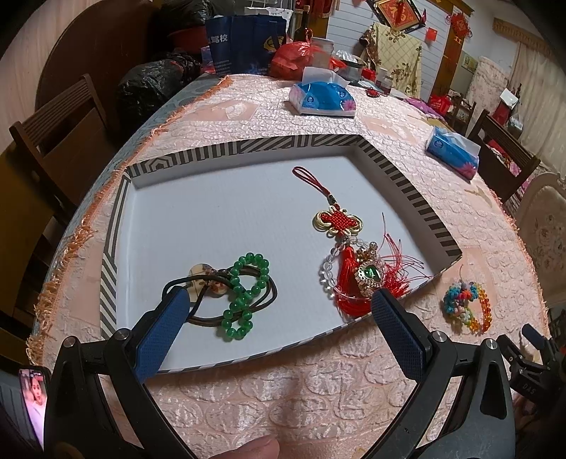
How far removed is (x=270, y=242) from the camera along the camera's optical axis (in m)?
0.20

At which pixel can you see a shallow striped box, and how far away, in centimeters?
[117,226], 17.1 centimeters

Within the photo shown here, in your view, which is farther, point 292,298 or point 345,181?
point 345,181

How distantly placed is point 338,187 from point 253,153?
0.12 m

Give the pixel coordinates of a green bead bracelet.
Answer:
(244,293)

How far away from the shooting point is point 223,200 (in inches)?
9.10

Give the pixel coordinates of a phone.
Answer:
(34, 399)

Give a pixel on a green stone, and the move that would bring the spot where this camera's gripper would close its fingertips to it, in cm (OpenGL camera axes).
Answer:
(370,275), offset (7.6, -0.2, -3.9)

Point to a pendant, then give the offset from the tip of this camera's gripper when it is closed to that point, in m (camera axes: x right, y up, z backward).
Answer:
(198, 274), offset (-0.067, -0.001, -0.040)

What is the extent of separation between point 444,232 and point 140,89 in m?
0.84

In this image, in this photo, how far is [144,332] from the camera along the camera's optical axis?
0.06 metres

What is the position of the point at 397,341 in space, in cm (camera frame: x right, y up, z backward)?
(5.0, -4.6, -7.4)

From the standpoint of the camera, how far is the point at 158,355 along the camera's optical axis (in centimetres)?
6.8

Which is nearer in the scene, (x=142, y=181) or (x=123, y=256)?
(x=123, y=256)

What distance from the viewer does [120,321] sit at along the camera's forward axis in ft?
0.43

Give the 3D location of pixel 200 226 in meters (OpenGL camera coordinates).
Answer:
(-0.079, 0.006, -0.208)

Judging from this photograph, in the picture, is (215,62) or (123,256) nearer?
(123,256)

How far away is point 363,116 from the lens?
445 millimetres

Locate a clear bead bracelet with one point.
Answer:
(327, 272)

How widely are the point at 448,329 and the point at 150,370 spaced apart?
9.64 inches

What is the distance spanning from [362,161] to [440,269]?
186 mm

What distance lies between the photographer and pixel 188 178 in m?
0.25

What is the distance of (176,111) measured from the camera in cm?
39.5
